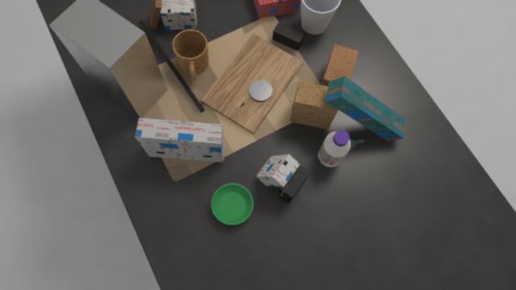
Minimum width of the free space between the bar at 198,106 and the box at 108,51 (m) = 0.03
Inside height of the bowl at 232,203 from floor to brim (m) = 0.02
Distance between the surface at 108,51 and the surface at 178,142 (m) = 0.21
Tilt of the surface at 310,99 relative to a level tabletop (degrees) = 0
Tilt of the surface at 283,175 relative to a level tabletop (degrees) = 25
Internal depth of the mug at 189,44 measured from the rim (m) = 0.07
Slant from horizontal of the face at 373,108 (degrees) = 38
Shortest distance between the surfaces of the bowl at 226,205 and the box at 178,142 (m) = 0.05
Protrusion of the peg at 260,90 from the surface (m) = 0.01
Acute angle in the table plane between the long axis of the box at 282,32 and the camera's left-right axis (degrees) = 27
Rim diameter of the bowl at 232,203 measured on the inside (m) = 0.08
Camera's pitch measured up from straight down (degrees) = 19
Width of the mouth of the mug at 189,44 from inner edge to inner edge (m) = 0.07
